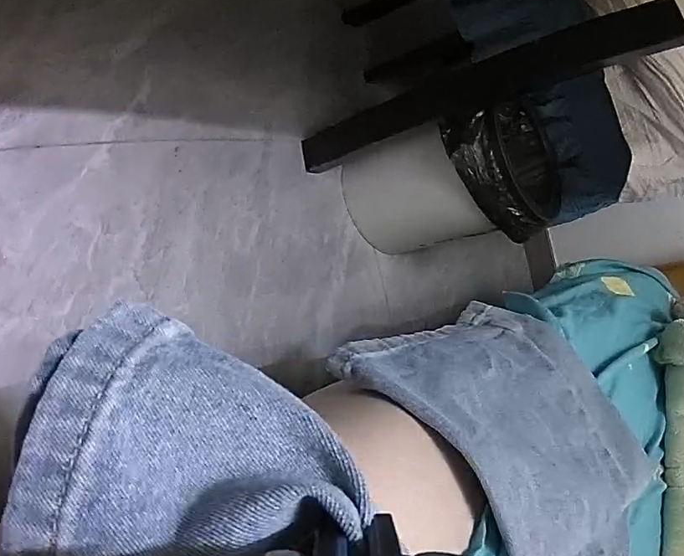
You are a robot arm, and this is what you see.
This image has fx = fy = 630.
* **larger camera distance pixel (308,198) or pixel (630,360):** pixel (308,198)
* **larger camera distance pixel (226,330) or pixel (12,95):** pixel (226,330)
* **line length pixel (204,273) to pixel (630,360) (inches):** 19.4
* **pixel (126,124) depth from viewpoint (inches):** 26.4
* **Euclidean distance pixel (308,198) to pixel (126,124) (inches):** 11.6
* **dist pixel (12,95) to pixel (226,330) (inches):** 14.3
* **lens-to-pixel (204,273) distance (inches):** 28.1
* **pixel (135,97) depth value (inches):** 27.0
